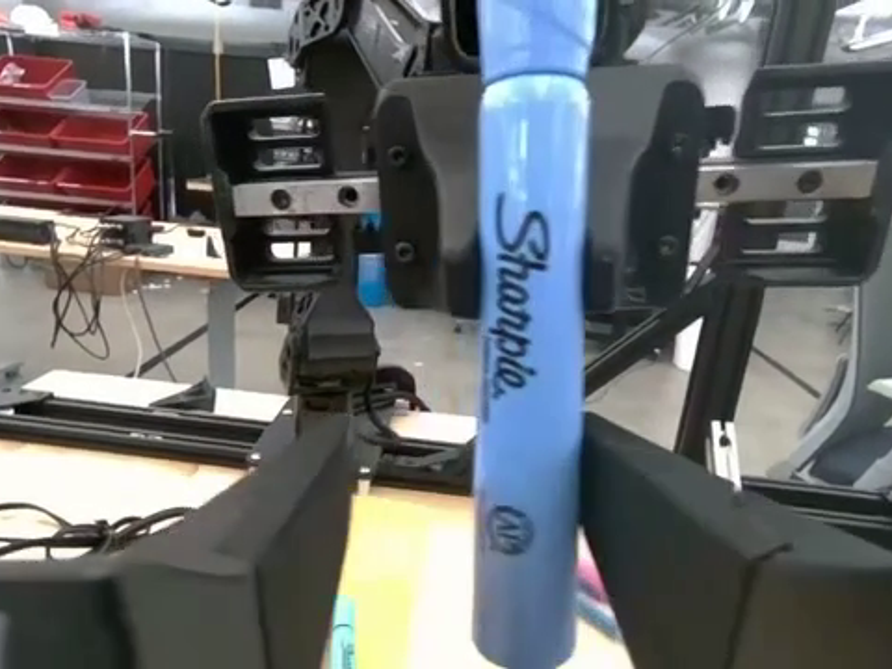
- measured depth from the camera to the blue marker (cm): 9.3
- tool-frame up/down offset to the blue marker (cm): up 2.7
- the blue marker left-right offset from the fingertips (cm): right 0.8
